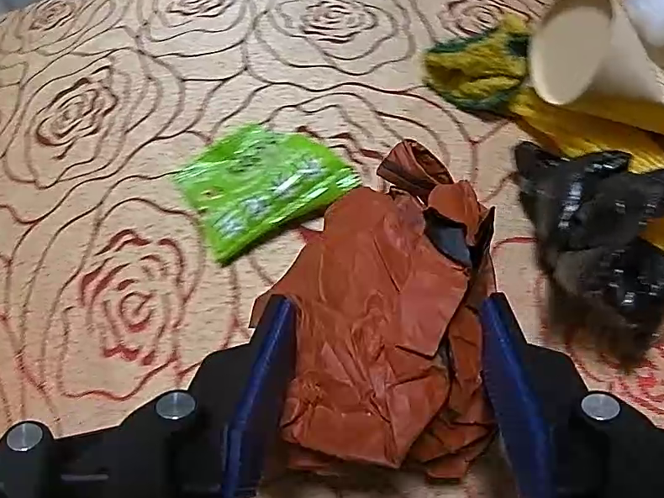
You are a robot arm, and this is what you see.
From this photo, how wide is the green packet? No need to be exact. 57 millimeters
